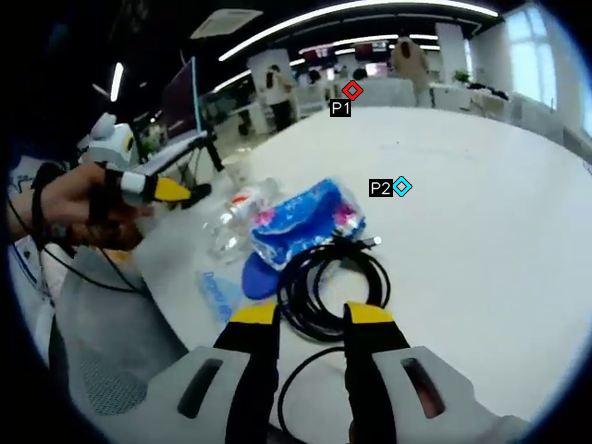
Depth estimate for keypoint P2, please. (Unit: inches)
12.2 in
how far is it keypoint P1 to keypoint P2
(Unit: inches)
38.8 in
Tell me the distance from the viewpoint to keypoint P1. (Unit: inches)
38.7 in
